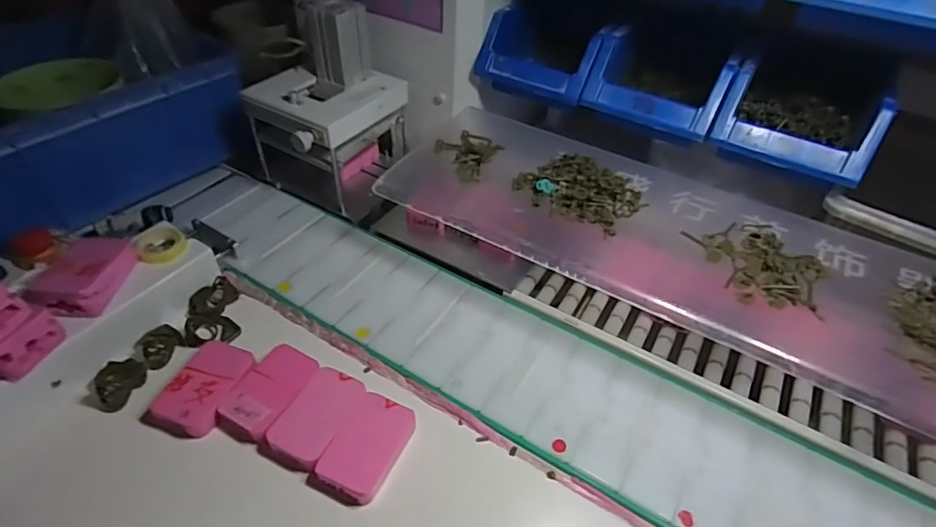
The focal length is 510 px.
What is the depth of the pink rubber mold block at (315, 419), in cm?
38.8
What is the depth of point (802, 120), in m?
0.432
